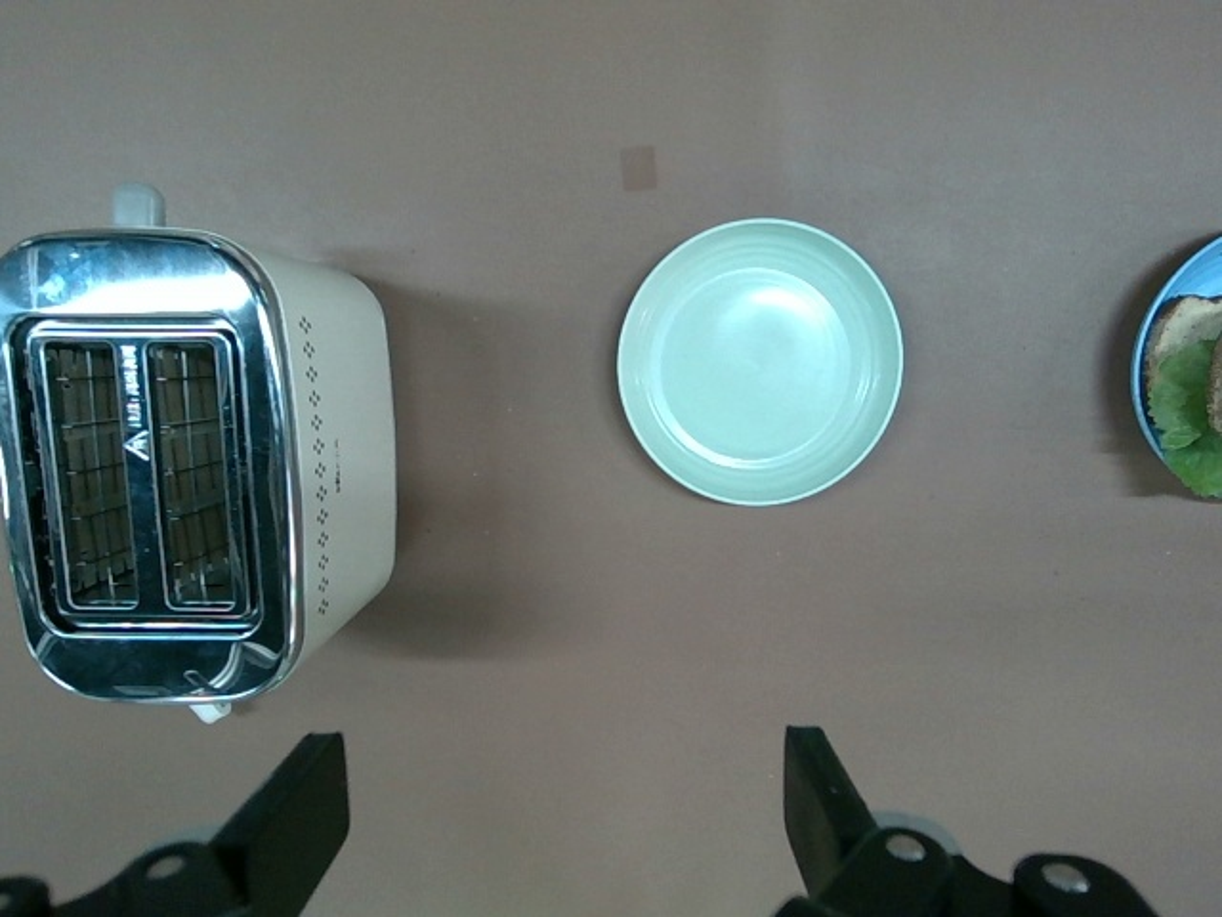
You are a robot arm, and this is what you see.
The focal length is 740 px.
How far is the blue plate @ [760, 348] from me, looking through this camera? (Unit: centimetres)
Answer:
53.0 centimetres.
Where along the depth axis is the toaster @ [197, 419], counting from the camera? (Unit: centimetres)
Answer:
40.4 centimetres.
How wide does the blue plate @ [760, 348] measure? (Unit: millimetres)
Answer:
200 millimetres.
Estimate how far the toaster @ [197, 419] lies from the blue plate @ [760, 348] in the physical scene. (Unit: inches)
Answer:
14.2 inches.
